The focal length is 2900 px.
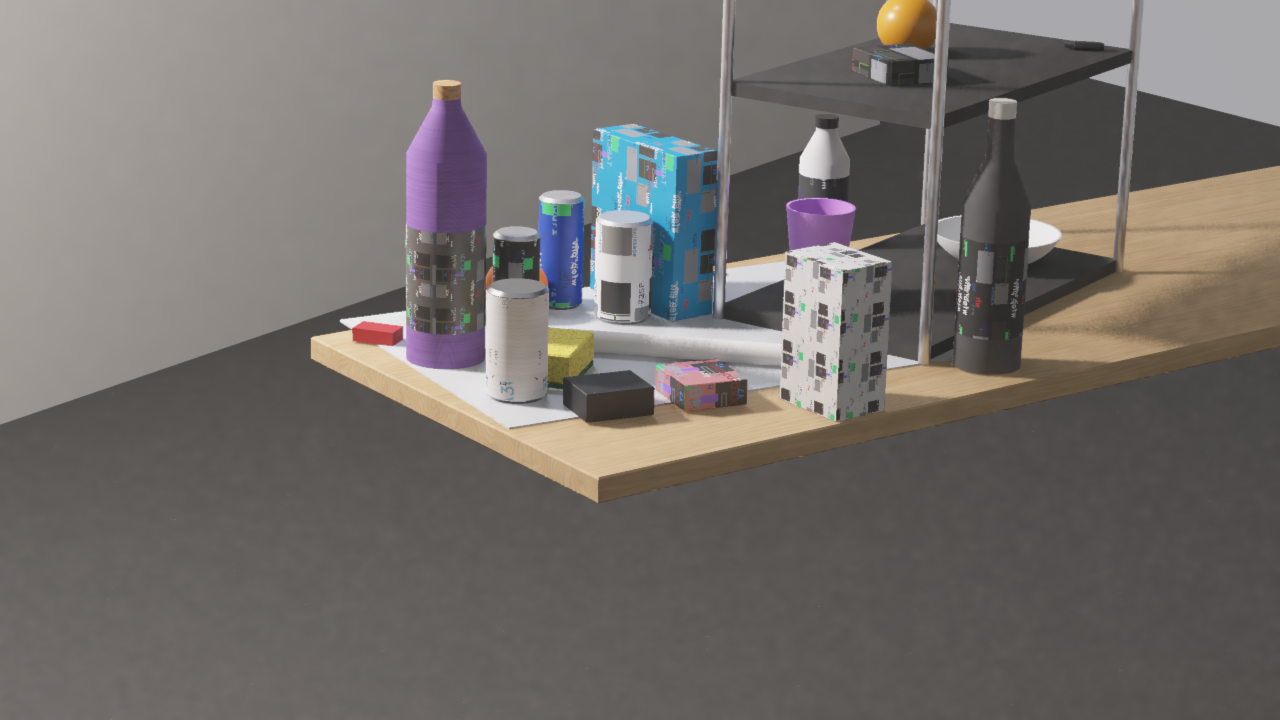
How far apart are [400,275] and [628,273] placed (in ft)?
11.04

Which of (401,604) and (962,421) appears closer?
(401,604)

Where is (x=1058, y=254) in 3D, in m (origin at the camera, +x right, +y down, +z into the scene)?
(0.527, -0.133, 3.649)

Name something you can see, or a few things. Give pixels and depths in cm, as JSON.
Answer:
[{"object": "plug", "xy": [1085, 46], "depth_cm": 353.4}]

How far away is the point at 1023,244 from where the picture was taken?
3185 mm

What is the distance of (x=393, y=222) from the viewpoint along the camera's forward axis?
259.94 inches

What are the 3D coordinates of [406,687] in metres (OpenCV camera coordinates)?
(-0.365, 0.511, 4.525)

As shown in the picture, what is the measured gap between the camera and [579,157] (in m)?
7.18

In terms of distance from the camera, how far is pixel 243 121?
610.9 centimetres

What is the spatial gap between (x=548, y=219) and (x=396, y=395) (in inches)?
13.37

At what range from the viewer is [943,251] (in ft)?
11.97

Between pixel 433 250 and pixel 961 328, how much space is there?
0.59 metres

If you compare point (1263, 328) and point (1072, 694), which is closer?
point (1263, 328)

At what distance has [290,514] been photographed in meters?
5.24

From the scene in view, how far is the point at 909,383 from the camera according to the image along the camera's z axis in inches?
125.38

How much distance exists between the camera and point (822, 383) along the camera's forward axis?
10.030 feet

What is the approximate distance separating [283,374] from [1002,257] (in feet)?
10.09
